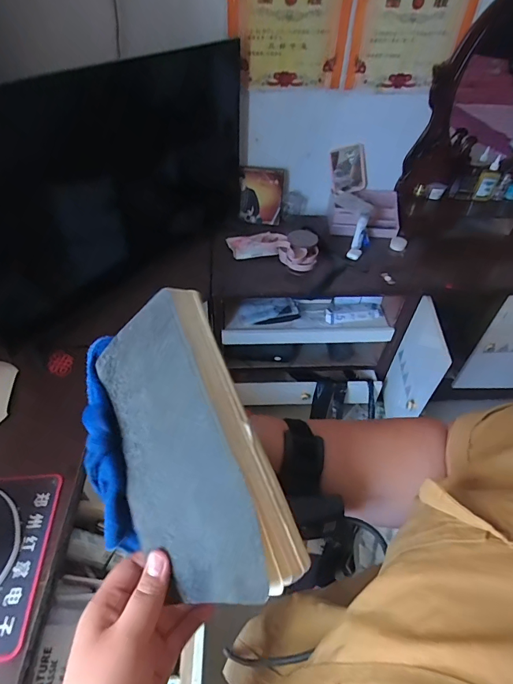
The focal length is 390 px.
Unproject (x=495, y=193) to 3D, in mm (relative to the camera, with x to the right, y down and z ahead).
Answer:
(911, -565, 1488)

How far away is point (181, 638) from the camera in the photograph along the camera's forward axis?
0.312 metres

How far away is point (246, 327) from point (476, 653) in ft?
4.138

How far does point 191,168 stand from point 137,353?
135.3 cm

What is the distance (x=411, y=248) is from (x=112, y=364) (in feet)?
4.524

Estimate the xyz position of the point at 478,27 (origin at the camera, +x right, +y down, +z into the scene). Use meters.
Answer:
(0.675, -0.959, 1.189)

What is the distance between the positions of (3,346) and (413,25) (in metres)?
1.393

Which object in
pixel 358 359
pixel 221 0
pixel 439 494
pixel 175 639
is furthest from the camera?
pixel 358 359

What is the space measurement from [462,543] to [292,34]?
1337 mm

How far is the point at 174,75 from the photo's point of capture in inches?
46.44

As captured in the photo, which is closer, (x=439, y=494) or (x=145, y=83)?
(x=439, y=494)

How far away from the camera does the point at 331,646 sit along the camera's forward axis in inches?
9.47

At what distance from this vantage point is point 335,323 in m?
1.430

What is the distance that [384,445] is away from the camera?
0.366m

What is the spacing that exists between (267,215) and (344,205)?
0.288 meters

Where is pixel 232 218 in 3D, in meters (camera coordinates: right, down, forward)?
(-0.096, -0.498, 1.568)

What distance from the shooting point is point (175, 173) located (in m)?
1.512

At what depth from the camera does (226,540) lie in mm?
257

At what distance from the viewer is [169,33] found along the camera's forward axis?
1267mm

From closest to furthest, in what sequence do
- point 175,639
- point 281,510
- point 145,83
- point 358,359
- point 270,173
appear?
point 281,510, point 175,639, point 145,83, point 270,173, point 358,359

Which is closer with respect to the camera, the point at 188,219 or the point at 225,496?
the point at 225,496

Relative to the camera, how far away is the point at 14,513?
72.8cm

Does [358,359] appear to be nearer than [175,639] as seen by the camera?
No
